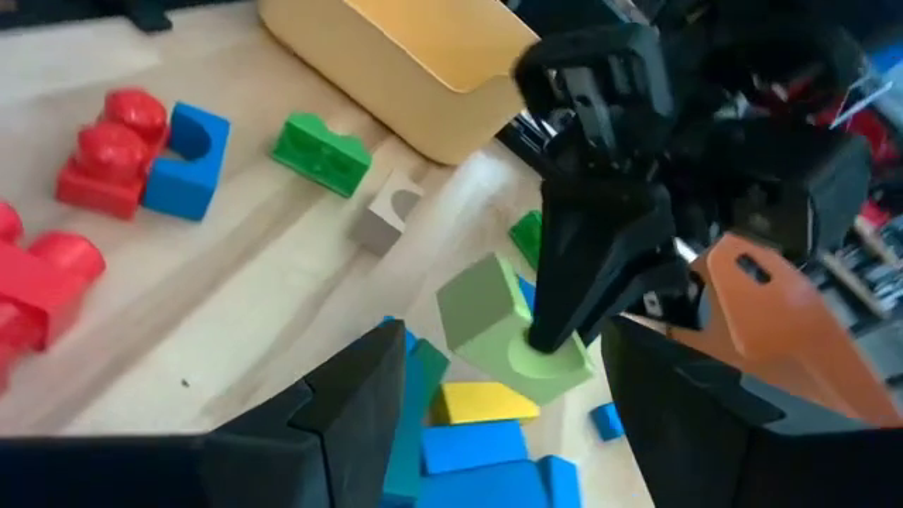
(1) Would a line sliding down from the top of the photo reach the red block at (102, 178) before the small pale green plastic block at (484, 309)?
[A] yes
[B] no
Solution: [A]
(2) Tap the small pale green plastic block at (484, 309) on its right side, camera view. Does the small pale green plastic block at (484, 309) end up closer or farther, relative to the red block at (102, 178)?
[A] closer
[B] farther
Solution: [A]
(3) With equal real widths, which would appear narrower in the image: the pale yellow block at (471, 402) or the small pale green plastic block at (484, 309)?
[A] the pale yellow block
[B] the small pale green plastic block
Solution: [A]
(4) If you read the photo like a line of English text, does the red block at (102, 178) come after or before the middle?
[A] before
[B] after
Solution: [A]
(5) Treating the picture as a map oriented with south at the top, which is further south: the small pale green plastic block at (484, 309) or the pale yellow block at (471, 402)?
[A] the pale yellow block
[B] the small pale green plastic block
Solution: [B]
